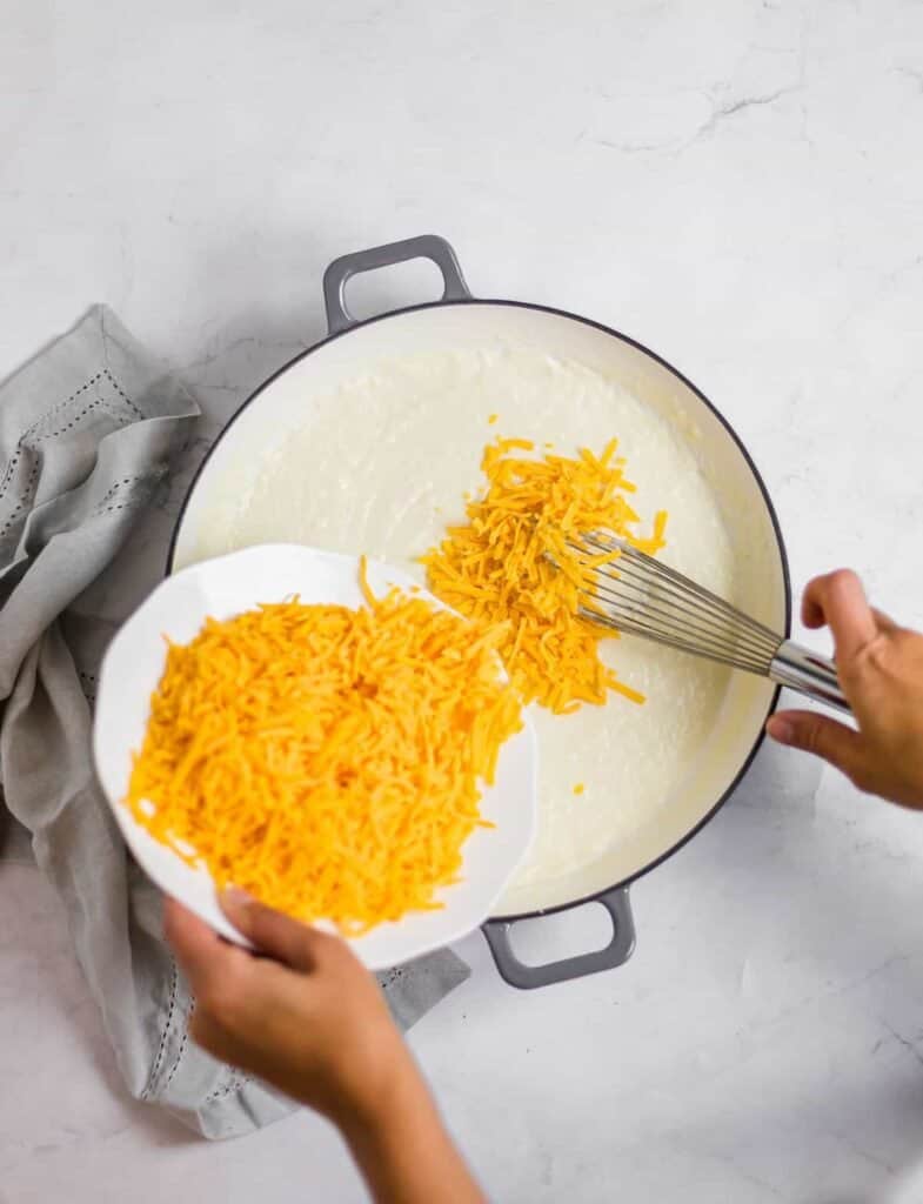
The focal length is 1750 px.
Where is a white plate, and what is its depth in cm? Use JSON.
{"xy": [226, 602], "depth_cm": 78.7}
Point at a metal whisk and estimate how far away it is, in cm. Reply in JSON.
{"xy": [696, 619], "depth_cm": 88.2}
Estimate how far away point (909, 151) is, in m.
0.960
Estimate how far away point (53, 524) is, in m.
0.909
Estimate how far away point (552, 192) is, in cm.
95.2
